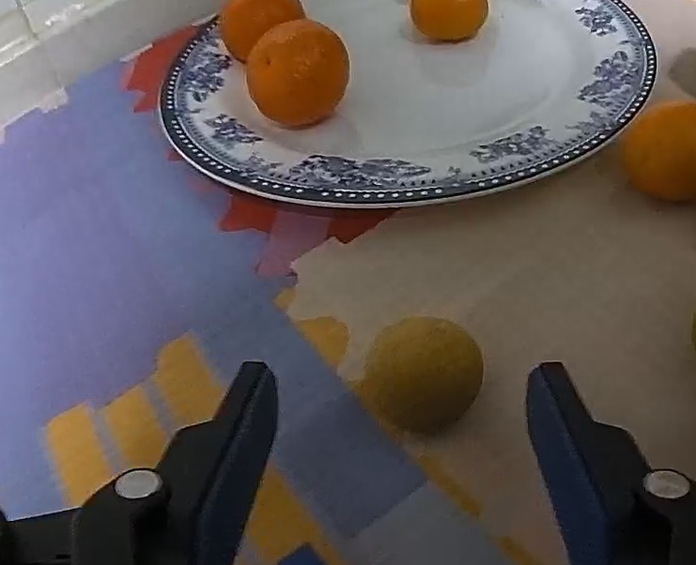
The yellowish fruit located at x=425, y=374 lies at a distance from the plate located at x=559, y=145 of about 9.6cm.
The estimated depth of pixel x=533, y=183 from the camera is 18.3cm.
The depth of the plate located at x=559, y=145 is 17.5cm.
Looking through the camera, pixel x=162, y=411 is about 15.5cm away.
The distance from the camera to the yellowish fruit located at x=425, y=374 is 12.7cm.
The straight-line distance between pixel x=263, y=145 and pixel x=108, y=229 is 6.8cm.
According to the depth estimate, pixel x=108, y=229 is 20.8cm from the camera.
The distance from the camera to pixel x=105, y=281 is 19.1cm.
